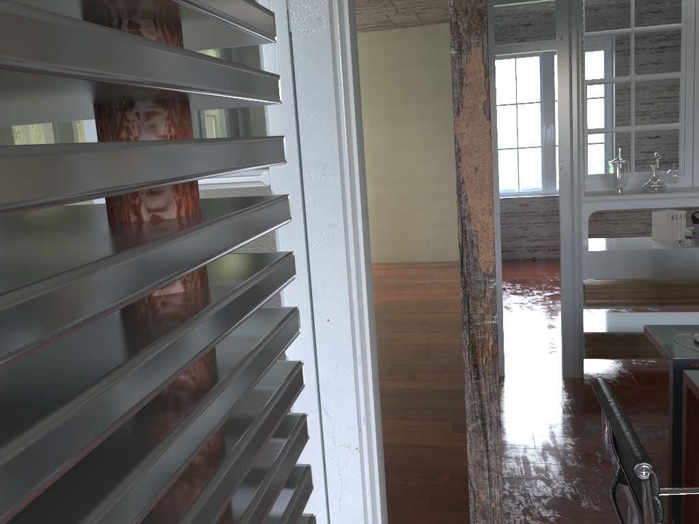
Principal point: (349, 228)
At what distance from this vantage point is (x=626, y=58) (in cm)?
400

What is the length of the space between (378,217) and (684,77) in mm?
4514

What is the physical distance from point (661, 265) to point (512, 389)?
1.22 m

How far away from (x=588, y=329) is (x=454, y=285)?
2633mm

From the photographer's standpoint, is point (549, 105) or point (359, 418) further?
point (549, 105)

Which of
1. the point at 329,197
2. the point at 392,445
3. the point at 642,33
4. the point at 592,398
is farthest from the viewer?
the point at 642,33

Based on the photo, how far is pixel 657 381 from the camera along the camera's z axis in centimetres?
388

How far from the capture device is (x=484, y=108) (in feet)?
3.64

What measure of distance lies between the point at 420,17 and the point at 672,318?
4.34 meters

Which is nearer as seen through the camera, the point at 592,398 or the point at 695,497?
the point at 695,497

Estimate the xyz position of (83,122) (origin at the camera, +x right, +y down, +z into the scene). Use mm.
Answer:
(-701, -279, 1593)

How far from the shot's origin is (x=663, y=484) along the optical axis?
9.18 feet

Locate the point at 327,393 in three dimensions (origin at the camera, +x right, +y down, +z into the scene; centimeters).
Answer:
(-6, 42, 155)

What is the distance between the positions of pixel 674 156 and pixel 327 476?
3494 mm

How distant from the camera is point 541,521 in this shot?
2.59m

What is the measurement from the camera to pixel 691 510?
231 cm

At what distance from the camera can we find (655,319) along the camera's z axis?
13.6 ft

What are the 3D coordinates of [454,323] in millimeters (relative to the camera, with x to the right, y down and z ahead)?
(926, 839, 5344)

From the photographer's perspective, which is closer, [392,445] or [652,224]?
[392,445]

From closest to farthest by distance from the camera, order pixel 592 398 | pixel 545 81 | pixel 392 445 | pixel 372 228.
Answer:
pixel 392 445 → pixel 592 398 → pixel 545 81 → pixel 372 228

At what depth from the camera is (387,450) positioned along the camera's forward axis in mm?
3262

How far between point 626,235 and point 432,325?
3462mm

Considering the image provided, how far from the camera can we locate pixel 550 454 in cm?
311
